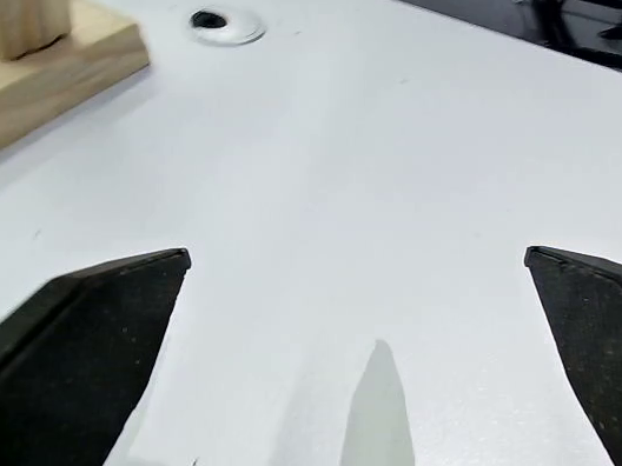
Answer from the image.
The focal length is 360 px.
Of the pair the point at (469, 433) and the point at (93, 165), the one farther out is the point at (93, 165).
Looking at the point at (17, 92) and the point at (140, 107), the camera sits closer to the point at (17, 92).
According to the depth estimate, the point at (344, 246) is 0.17 m from the camera.
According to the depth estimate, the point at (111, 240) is 0.17 m from the camera.
